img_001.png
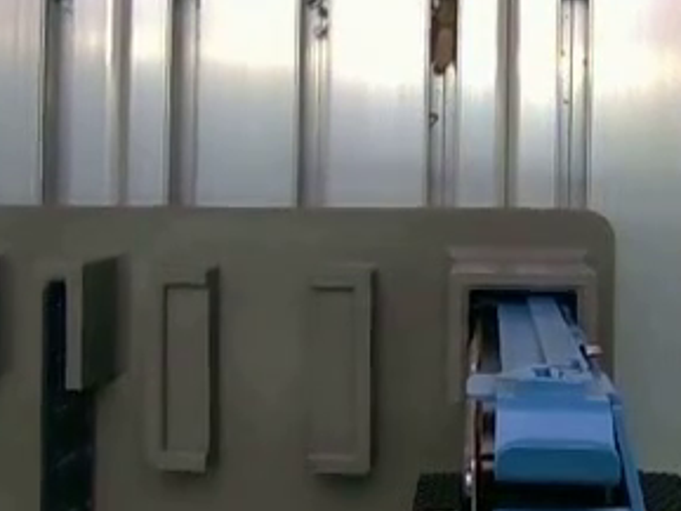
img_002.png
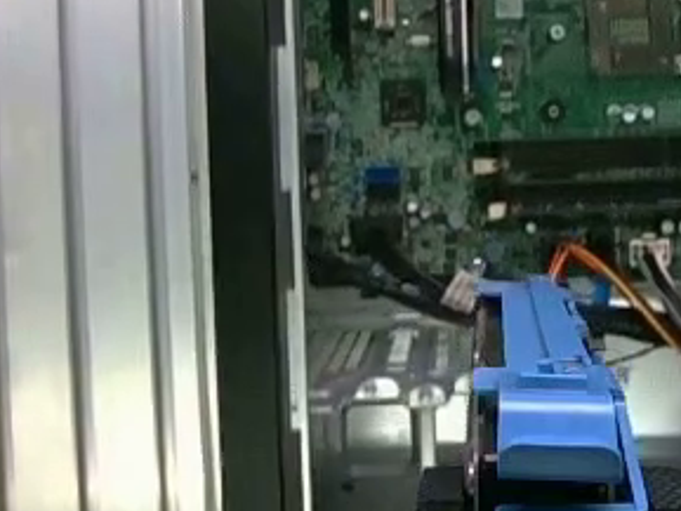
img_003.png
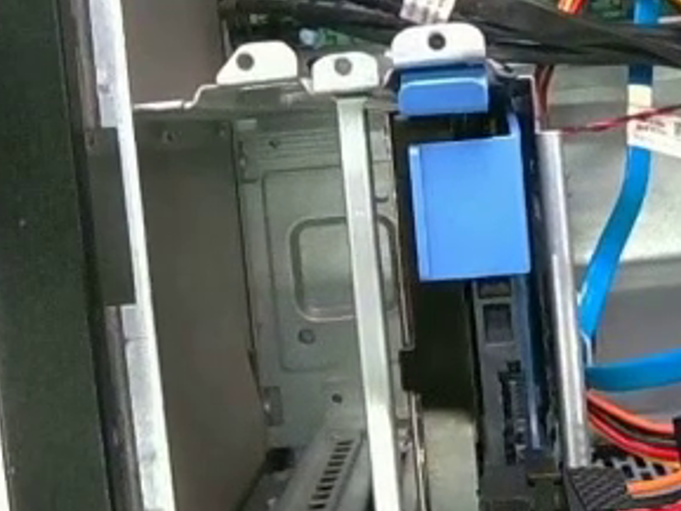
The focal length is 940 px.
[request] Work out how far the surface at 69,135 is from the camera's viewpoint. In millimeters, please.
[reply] 168 mm
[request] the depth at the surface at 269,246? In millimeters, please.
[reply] 340 mm
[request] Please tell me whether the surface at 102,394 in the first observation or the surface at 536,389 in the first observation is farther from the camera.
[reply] the surface at 102,394 in the first observation
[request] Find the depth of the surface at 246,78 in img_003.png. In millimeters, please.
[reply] 177 mm
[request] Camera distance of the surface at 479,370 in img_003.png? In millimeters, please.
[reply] 186 mm
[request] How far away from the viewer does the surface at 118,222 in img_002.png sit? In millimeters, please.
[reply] 482 mm
